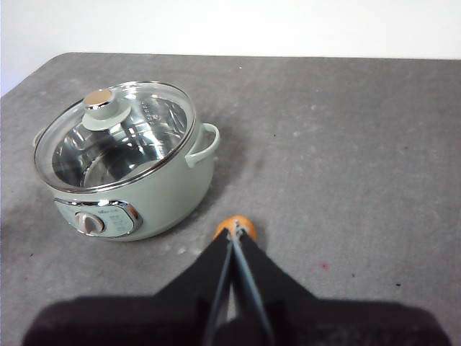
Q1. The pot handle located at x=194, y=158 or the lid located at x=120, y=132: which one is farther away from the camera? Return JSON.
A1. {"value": "lid"}

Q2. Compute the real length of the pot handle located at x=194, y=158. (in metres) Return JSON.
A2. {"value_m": 0.067}

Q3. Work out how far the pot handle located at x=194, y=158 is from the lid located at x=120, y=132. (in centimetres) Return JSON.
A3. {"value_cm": 19.9}

